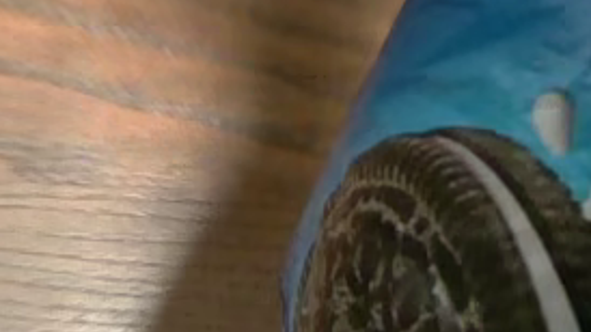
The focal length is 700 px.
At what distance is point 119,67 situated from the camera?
0.165 meters

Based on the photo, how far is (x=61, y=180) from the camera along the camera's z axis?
170mm

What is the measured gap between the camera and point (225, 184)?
0.566 feet

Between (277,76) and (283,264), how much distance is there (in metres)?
0.047

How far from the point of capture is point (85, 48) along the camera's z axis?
16.4 cm

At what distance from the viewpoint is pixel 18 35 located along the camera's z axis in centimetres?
16.2

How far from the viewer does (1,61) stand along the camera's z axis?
0.163 m

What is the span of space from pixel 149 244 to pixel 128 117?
3.1 cm

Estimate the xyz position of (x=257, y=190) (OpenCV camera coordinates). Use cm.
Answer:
(-0.9, 0.6, 17.4)

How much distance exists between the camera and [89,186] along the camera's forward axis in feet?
0.560

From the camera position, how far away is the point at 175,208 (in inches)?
6.82

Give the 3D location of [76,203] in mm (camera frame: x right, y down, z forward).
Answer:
(-51, 9, 171)

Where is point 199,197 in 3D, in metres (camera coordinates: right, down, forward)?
(-0.023, 0.007, 0.173)

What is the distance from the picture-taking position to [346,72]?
0.170 metres
